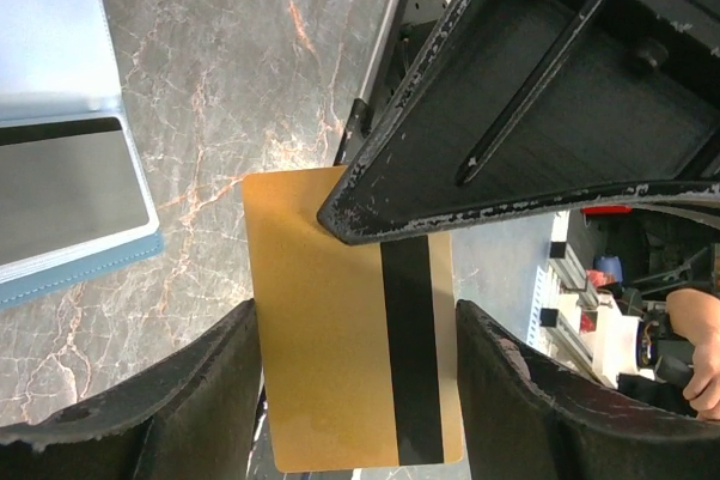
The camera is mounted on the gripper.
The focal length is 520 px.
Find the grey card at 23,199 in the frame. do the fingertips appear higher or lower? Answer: Lower.
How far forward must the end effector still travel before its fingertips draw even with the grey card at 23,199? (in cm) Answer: 7.0 cm.
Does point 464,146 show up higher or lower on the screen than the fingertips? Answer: Higher.
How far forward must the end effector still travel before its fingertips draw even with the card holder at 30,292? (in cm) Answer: 4.6 cm.
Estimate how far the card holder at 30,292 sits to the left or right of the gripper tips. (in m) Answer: Left: 0.144 m.
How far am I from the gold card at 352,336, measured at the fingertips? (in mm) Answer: 13 mm.
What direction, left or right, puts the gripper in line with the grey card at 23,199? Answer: Left.
